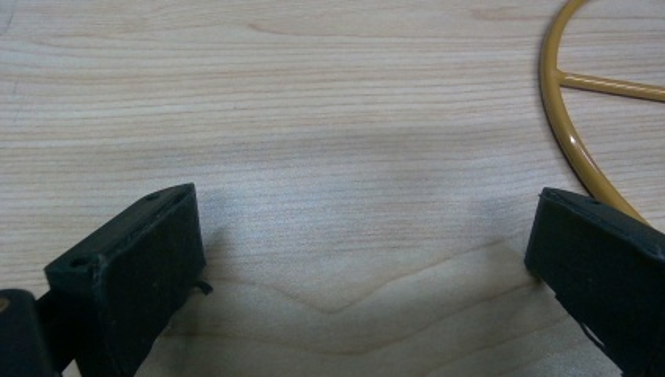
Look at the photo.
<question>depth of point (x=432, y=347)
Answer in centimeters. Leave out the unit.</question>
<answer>11.3</answer>
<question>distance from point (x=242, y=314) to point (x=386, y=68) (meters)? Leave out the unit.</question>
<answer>0.121</answer>
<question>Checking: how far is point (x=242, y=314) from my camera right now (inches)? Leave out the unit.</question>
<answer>4.5</answer>
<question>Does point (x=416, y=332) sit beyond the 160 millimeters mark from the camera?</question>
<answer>no</answer>
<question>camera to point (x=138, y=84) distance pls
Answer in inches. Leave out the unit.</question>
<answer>5.9</answer>
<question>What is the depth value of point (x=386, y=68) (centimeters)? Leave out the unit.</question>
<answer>15.8</answer>
